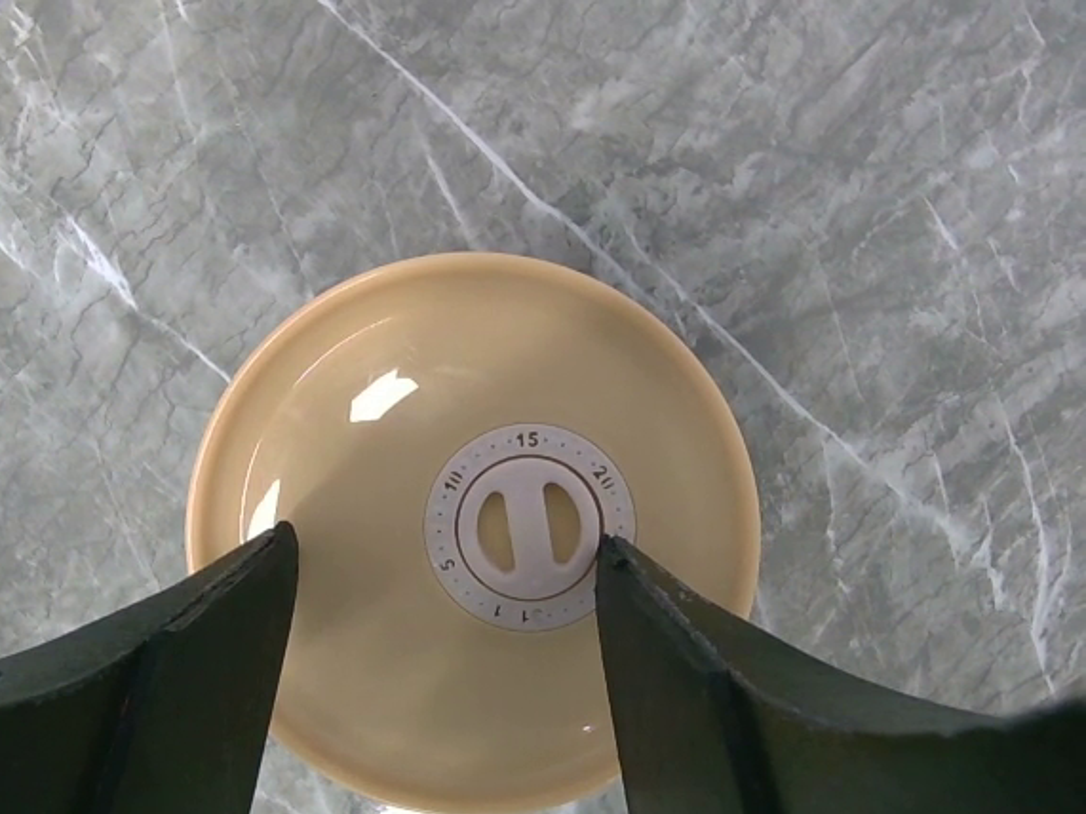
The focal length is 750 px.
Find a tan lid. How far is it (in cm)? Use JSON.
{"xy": [463, 413], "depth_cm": 14.7}
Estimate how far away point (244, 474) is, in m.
0.15
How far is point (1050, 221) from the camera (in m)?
0.21
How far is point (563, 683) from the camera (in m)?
0.15
